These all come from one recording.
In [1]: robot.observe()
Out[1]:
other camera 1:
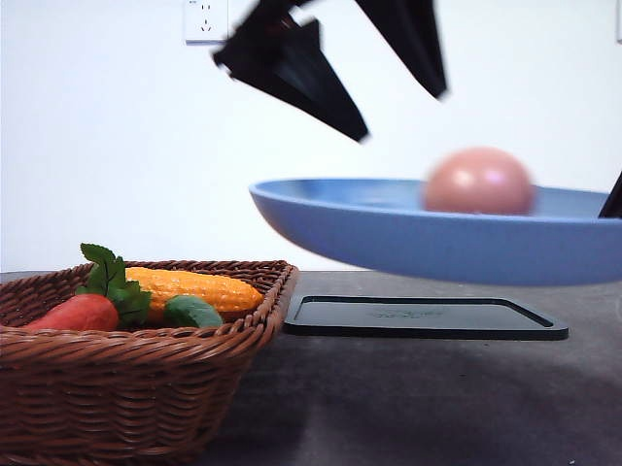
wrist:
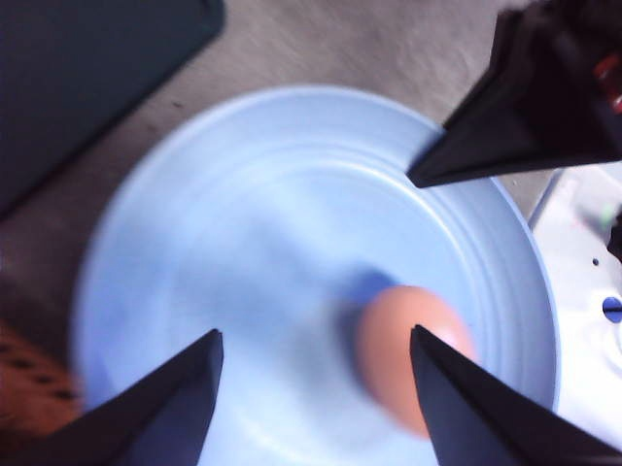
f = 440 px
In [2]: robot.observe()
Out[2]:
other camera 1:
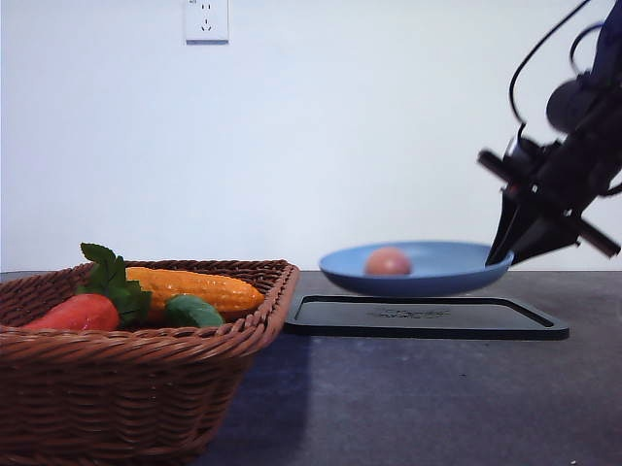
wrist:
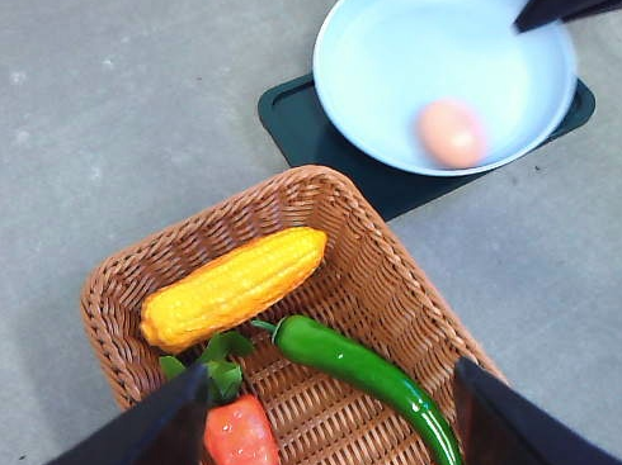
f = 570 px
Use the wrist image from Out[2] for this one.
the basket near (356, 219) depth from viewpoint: 15.9 inches.
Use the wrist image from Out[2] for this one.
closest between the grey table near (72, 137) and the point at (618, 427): The point at (618, 427).
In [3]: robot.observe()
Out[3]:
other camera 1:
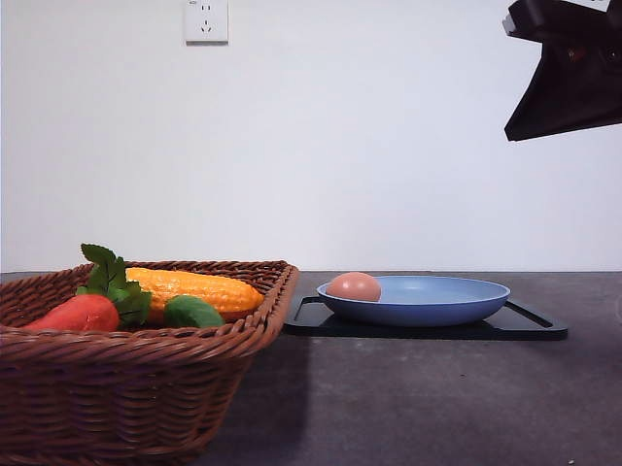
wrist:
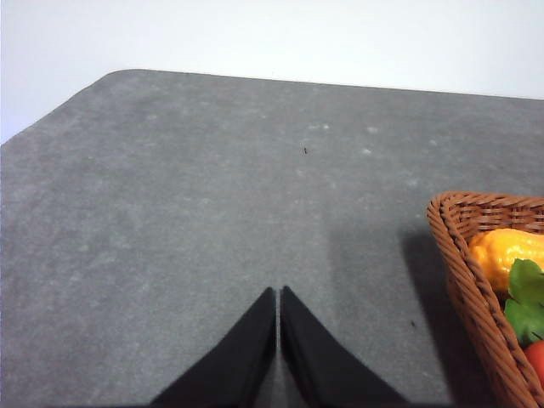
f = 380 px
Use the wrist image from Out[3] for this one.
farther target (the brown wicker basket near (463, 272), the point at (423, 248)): The point at (423, 248).
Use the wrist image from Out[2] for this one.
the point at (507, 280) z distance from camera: 17.2 inches.
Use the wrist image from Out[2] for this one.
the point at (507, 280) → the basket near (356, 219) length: 5.3 inches.
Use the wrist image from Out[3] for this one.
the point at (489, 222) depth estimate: 11.6 inches.
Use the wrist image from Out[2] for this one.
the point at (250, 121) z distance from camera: 20.7 inches.
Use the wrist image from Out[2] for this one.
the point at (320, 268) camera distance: 17.3 inches.
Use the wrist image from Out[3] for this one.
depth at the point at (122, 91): 24.7 inches.
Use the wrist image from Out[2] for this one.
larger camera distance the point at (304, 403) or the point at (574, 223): The point at (574, 223).
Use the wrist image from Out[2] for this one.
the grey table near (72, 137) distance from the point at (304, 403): 12.5 inches.
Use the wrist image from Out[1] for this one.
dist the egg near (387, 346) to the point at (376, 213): 2.9 inches.
